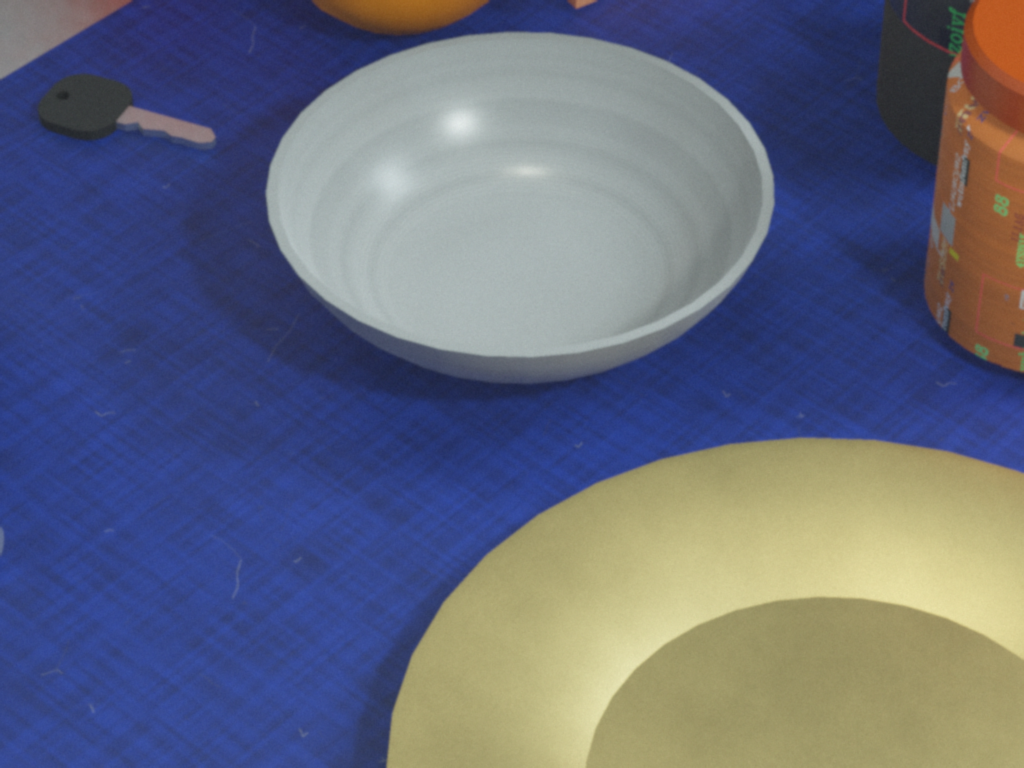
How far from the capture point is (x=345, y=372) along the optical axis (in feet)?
2.686

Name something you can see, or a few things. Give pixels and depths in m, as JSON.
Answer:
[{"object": "bowl", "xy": [520, 204], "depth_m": 0.863}]

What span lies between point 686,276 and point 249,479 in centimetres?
13.4

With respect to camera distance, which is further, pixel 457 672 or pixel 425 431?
pixel 425 431

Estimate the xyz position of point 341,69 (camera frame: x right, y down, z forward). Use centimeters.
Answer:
(-5.1, -9.4, 91.6)

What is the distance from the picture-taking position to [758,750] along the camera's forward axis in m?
0.717

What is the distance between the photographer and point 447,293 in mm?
836

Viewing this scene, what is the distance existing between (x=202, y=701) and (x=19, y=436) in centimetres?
10.7

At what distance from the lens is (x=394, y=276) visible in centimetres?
84.1

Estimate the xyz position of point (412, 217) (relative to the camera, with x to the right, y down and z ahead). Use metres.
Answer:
(-0.028, -0.047, 0.857)

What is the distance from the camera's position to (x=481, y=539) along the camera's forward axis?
2.538 ft

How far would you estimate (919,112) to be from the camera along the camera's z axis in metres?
0.874

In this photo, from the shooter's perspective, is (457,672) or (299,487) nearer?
(457,672)

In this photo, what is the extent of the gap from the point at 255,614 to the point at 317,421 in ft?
0.228

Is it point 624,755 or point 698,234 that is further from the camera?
point 698,234

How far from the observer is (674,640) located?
2.437ft

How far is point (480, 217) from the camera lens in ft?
2.818

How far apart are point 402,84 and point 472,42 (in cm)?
2.3
